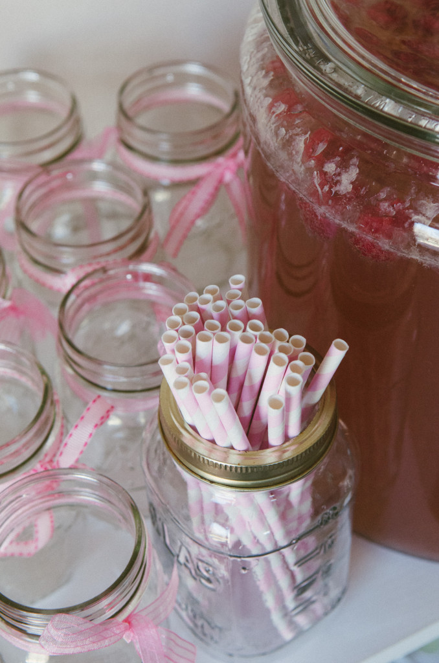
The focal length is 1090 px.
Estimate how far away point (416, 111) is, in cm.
40.8
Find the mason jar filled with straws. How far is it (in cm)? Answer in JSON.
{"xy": [250, 482], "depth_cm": 43.2}
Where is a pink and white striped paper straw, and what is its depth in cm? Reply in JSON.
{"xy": [264, 396], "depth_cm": 42.7}
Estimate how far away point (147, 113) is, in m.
0.700
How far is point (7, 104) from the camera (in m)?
0.701
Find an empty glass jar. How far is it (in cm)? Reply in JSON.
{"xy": [188, 162], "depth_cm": 63.2}
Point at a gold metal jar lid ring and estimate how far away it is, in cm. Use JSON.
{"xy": [248, 461], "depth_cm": 42.9}
